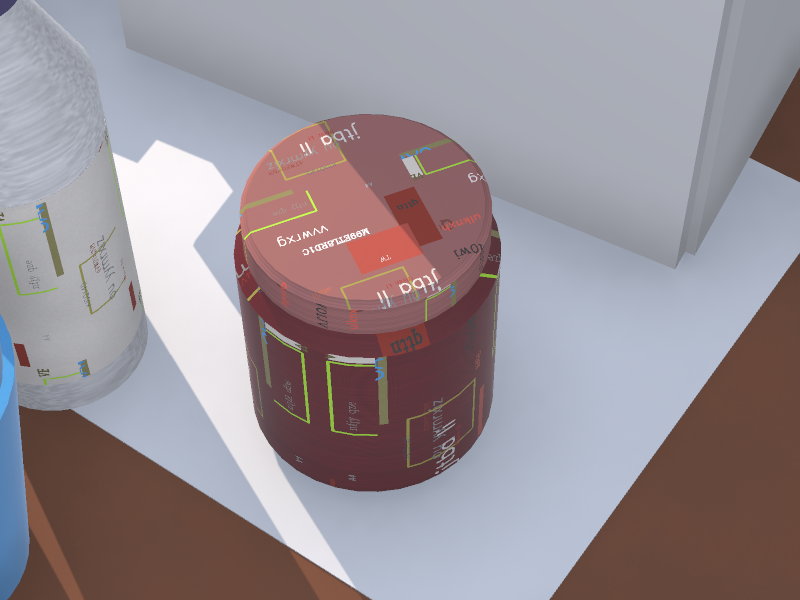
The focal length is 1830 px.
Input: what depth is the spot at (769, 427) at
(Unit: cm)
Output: 58.0 centimetres
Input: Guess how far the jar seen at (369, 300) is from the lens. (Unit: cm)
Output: 48.8 centimetres
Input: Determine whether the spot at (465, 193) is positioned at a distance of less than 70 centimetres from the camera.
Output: yes
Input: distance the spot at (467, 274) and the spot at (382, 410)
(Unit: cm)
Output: 5.1 centimetres
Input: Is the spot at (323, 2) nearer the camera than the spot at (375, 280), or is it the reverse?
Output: the spot at (375, 280)
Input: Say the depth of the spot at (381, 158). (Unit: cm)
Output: 51.7 centimetres
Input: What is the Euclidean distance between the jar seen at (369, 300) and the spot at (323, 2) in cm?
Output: 15.3 centimetres
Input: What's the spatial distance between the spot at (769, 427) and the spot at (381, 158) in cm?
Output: 15.9 centimetres
